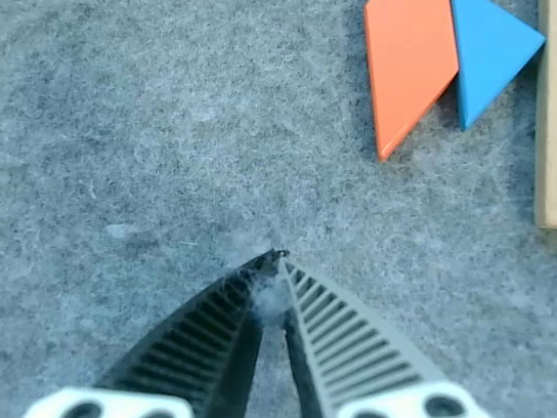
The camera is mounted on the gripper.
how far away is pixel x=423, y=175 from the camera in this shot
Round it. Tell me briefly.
Roughly 14 centimeters from the viewpoint.
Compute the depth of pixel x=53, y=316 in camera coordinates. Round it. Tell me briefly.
Its depth is about 15 centimeters.
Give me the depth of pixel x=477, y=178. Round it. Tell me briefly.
13 centimeters or so.
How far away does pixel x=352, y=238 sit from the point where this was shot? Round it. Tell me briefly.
It's roughly 14 centimeters from the lens.
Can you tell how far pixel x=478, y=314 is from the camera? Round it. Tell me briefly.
Close to 13 centimeters.
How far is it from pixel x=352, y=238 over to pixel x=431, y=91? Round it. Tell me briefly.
Straight line: 5 centimeters.
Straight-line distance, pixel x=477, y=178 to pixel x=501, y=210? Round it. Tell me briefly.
Straight line: 1 centimeter.
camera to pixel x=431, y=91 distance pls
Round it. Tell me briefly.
Its depth is about 13 centimeters.
